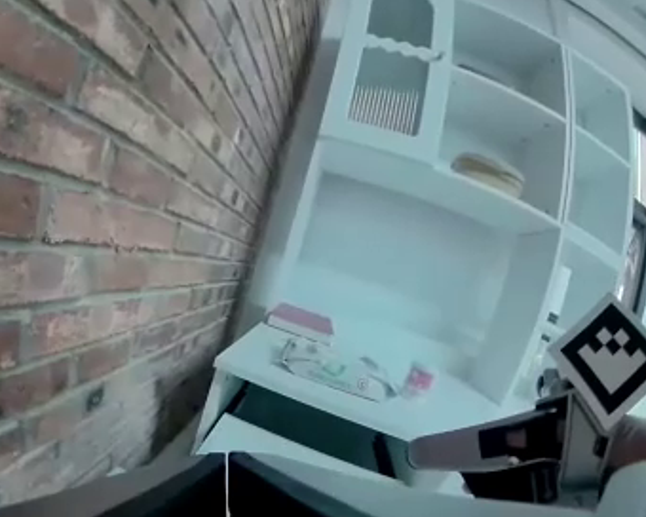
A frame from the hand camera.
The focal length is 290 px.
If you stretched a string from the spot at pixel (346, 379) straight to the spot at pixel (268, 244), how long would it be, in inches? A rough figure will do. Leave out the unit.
25
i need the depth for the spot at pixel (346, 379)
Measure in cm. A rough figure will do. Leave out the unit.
43
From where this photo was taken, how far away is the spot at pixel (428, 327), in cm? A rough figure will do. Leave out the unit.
104
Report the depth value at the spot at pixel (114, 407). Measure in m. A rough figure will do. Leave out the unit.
0.32
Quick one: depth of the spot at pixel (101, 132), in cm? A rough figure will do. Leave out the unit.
21
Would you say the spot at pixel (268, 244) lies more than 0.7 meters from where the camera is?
Yes
